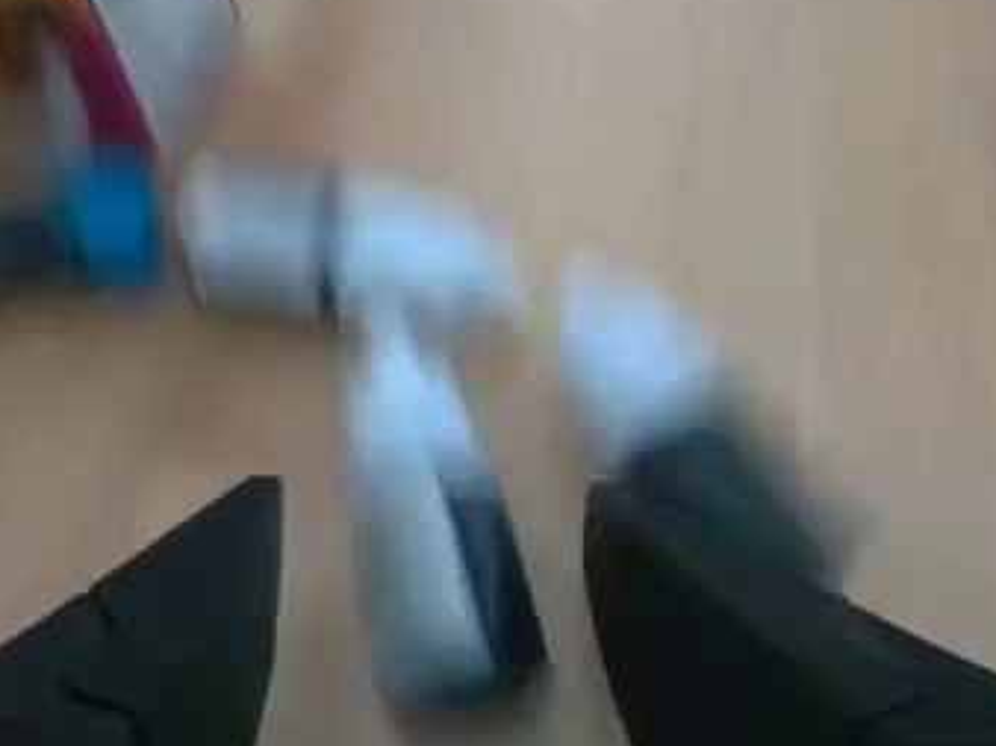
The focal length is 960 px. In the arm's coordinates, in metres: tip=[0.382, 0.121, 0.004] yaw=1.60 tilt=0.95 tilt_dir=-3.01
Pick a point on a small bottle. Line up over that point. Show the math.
Small bottle: at (461, 653)
Where the gripper would land: (455, 513)
Error right in the picture: about 0.000 m
Error up in the picture: about -0.016 m
Picture right, in the arm's axes = (cos(yaw), sin(yaw)) = (cos(1.60), sin(1.60)) = (-0.029, 1.000)
Picture up, in the arm's axes = (-sin(yaw), cos(yaw)) = (-1.000, -0.029)
Move = error right * picture right + error up * picture up = 0.000 * (-0.029, 1.000) + (-0.016) * (-1.000, -0.029) = (0.016, 0.000) m
New position = tip + move = (0.382, 0.121) + (0.016, 0.000) = (0.398, 0.121) m
Distance to move = sqrt(0.016^2 + 0.000^2) = 0.016 m
Lined up before moving (within 0.02 m)? 0.016 < 0.02, so yes
